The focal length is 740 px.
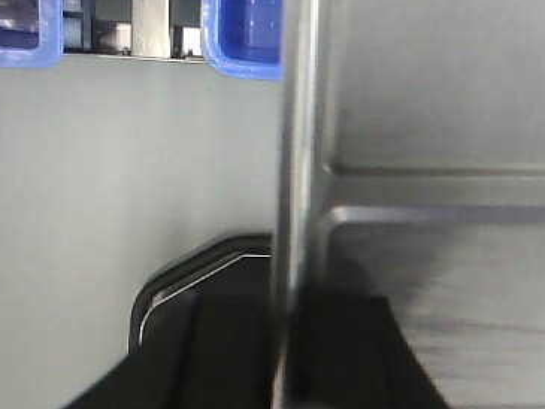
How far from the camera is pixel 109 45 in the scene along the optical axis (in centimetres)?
72.5

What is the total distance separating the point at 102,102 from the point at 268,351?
3.009ft

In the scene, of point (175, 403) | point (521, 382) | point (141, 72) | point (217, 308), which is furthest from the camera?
point (141, 72)

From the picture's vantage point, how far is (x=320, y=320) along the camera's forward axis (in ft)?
0.35

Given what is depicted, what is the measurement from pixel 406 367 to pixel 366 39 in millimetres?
53

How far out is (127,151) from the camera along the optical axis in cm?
94.8

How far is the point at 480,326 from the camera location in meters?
0.13

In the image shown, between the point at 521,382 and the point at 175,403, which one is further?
the point at 521,382

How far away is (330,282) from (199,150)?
2.981ft

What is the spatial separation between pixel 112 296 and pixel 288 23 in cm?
96.5

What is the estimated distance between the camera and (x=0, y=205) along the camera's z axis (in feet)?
3.26

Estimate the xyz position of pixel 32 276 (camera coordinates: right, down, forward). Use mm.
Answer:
(-330, 99, 1016)

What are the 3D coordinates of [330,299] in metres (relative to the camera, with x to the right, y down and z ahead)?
(0.009, 0.014, 0.113)

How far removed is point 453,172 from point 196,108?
2.816 ft

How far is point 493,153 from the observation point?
0.12m

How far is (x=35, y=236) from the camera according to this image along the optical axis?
1004 mm

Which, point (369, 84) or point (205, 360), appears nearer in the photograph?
point (205, 360)

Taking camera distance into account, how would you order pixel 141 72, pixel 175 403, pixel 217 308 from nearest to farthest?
1. pixel 175 403
2. pixel 217 308
3. pixel 141 72

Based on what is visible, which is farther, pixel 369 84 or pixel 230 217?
pixel 230 217

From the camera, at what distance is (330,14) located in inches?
4.62

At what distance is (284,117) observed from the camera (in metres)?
0.12

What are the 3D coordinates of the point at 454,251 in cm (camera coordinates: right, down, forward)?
(3.2, 0.8, 12.8)

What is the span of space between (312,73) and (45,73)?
3.005 feet
